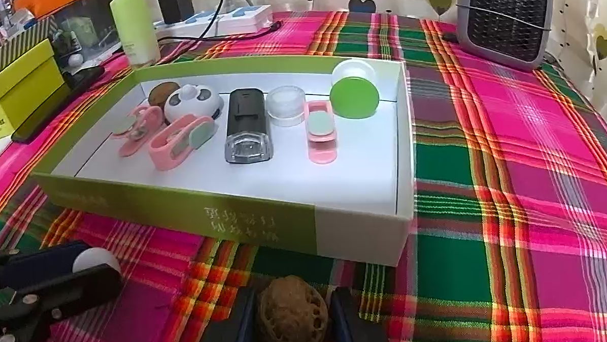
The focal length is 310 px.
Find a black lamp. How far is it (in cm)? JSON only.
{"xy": [248, 126], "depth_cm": 17.9}
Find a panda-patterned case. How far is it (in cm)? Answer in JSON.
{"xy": [194, 103], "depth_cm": 21.6}
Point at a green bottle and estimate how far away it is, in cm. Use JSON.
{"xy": [134, 14], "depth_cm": 29.3}
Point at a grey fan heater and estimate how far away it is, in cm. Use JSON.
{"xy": [503, 12], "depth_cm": 22.8}
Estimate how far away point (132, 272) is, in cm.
14.9
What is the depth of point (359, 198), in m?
0.163
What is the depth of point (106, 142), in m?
0.231
